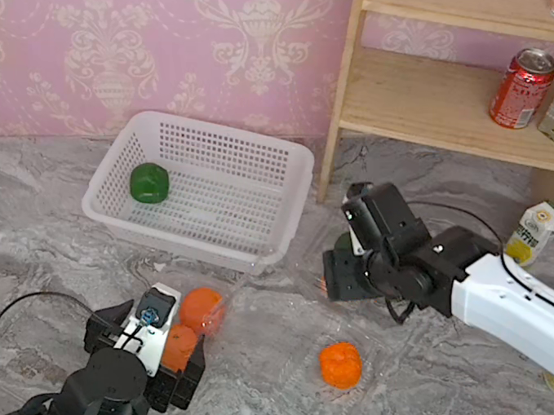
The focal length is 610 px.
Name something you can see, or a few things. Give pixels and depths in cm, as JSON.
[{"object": "red soda can", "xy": [519, 93], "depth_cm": 88.5}]
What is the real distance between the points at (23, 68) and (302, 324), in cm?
68.4
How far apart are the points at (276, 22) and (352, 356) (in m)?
0.570
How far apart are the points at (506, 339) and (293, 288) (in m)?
0.467
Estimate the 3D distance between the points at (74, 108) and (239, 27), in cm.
37.3
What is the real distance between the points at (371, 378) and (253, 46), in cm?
59.7
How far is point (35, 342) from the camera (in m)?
0.960
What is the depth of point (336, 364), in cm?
88.4
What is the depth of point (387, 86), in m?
1.017
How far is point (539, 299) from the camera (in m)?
0.527
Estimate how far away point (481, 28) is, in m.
0.777
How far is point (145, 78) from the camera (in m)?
1.148
